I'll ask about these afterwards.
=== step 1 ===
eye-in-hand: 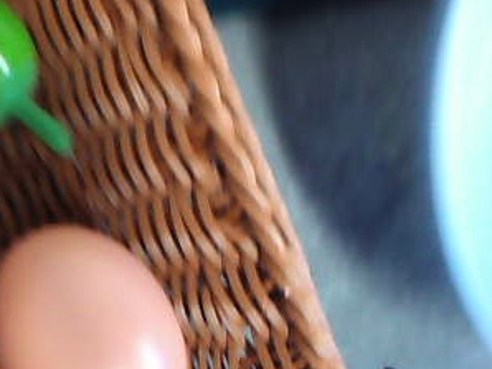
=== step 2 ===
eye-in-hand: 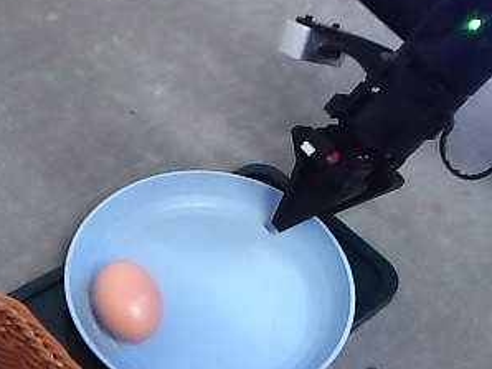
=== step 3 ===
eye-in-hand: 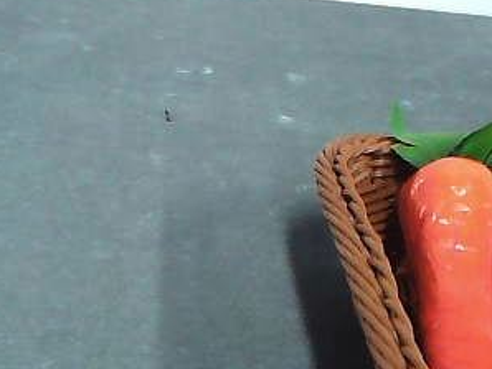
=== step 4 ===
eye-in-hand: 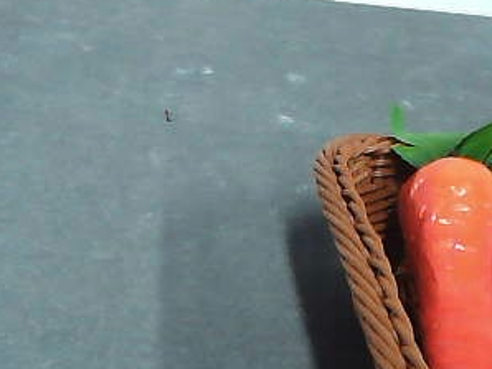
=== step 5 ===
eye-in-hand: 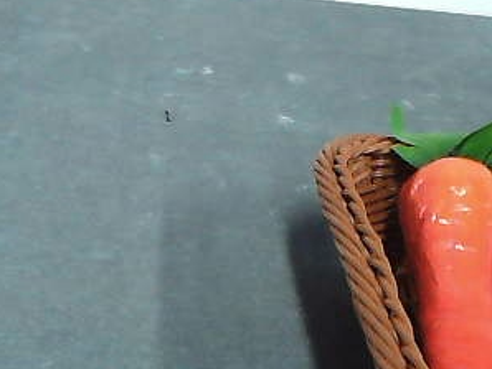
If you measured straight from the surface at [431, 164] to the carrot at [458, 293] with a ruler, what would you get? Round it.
0.06 m

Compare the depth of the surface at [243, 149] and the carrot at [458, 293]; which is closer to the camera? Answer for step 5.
The carrot at [458, 293]

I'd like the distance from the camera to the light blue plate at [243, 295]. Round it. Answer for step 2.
0.55 m

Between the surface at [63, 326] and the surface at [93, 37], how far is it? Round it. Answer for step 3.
0.33 m

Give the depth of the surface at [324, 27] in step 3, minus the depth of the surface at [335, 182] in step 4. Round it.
0.38 m

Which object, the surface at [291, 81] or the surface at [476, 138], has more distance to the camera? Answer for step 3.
The surface at [291, 81]

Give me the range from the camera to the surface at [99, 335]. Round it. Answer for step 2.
0.49 m

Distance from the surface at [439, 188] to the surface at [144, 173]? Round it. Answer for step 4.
0.17 m

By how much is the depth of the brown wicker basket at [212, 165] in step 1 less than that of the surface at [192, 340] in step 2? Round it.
0.32 m

